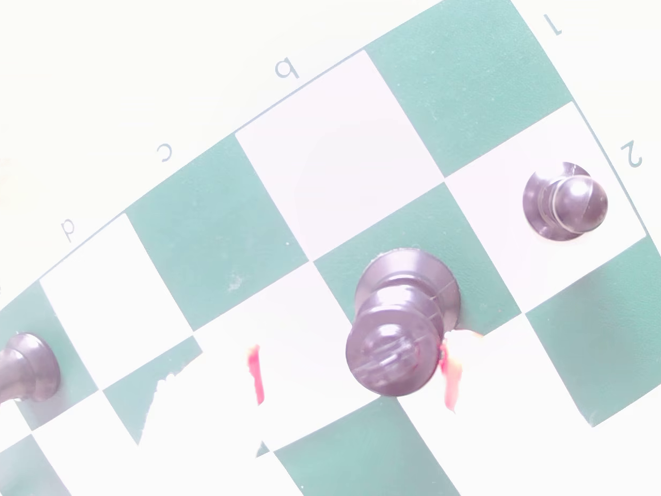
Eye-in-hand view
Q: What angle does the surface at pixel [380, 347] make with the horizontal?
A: 39°
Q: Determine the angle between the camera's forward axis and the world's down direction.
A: 11°
